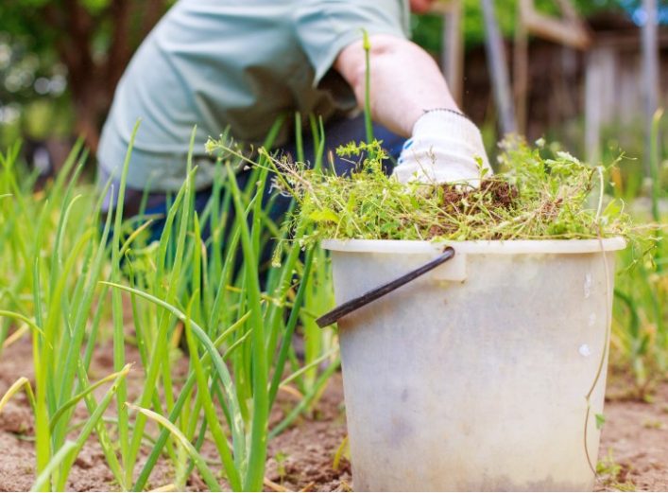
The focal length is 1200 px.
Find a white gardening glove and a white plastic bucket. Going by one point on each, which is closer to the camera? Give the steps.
White gardening glove: pixel (443, 150), depth: about 136.0 cm
White plastic bucket: pixel (476, 363), depth: about 114.4 cm
Compare the depths: 114.4 < 136.0
Closer: white plastic bucket
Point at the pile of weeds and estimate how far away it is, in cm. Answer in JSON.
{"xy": [457, 208], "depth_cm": 120.3}
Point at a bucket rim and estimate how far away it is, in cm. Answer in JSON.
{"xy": [477, 245], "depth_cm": 113.3}
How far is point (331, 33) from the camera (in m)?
1.726
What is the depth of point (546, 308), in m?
1.147
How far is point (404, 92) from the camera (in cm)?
152.9
